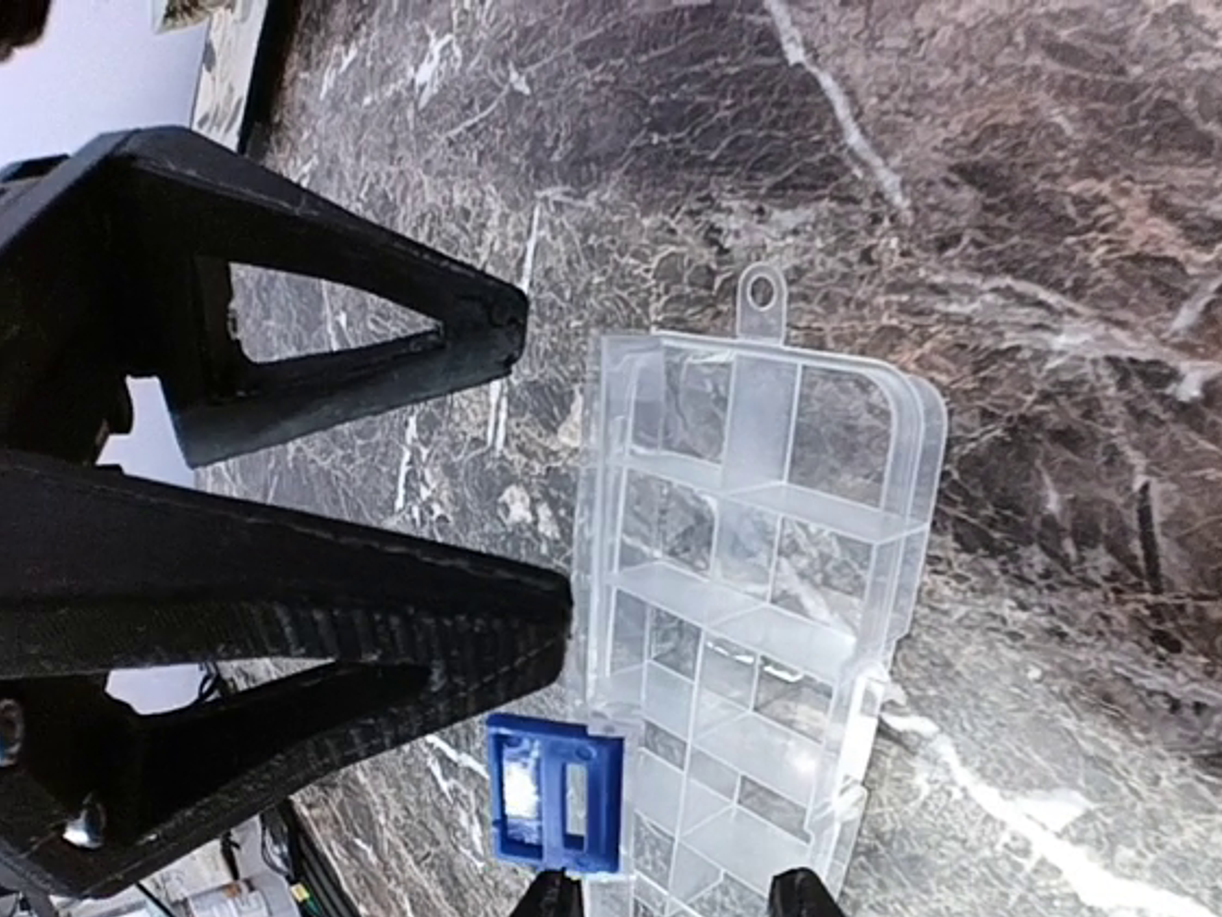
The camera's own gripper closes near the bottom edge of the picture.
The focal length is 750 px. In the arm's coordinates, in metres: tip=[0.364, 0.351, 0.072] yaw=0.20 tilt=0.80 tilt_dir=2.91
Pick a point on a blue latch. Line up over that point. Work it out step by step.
Blue latch: at (554, 774)
Going straight down, the gripper lands at: (881, 761)
Gap right in the image ≈ -0.018 m
Gap up in the image ≈ 0.016 m
Image right, in the arm's axes = (cos(yaw), sin(yaw)) = (cos(0.20), sin(0.20)) = (0.980, 0.199)
Image up, in the arm's axes = (-sin(yaw), cos(yaw)) = (-0.199, 0.980)
Move = gap right * image right + gap up * image up = -0.018 * (0.980, 0.199) + 0.016 * (-0.199, 0.980) = (-0.021, 0.012) m
Goal = tip + move = (0.364, 0.351) + (-0.021, 0.012) = (0.343, 0.363) m
Distance to move = sqrt((-0.021)^2 + 0.012^2) = 0.024 m
Lined up to begin with (within 0.02 m)? 0.024 >= 0.02, so no
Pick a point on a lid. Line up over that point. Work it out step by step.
Lid: at (759, 484)
Going straight down, the gripper lands at: (881, 761)
Gap right in the image ≈ -0.029 m
Gap up in the image ≈ 0.051 m
Image right, in the arm's axes = (cos(yaw), sin(yaw)) = (cos(0.20), sin(0.20)) = (0.980, 0.199)
Image up, in the arm's axes = (-sin(yaw), cos(yaw)) = (-0.199, 0.980)
Move = gap right * image right + gap up * image up = -0.029 * (0.980, 0.199) + 0.051 * (-0.199, 0.980) = (-0.039, 0.044) m
Goal = tip + move = (0.364, 0.351) + (-0.039, 0.044) = (0.325, 0.395) m
Distance to move = sqrt((-0.039)^2 + 0.044^2) = 0.059 m
Lined up to begin with (within 0.02 m)? 0.059 >= 0.02, so no
